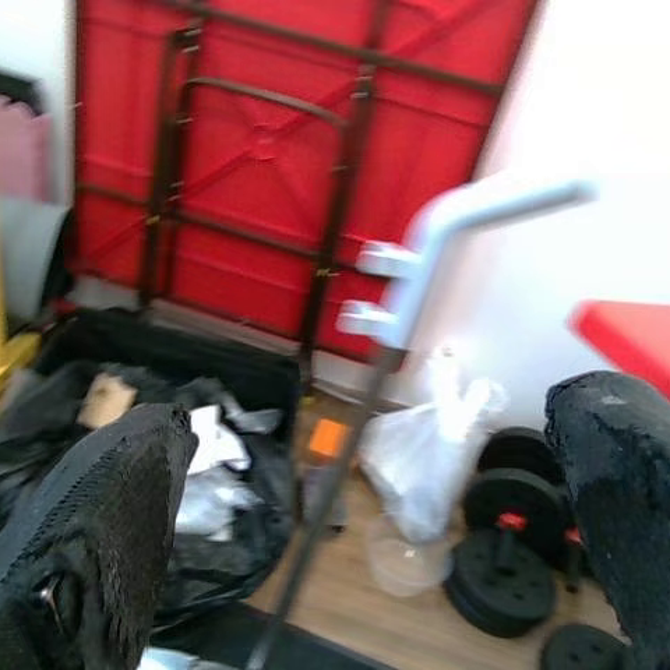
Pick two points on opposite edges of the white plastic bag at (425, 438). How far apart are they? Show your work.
Actual size ~ 35.0 cm
Edge pixels: (390, 514), (458, 369)
Size in the image = sqrt((458 - 390)**2 + (514 - 369)**2) = 160 px
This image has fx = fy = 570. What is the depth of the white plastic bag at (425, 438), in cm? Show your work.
Depth = focal length * actual size / size in the image = 570 * 35.0 / 160 = 124.7 cm
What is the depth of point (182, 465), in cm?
9.8
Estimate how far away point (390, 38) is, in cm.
104.4
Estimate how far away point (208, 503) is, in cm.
95.3
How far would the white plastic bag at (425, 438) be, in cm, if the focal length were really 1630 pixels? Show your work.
Depth = focal length * actual size / size in the image = 1630 * 35.0 / 160 = 356.6 cm
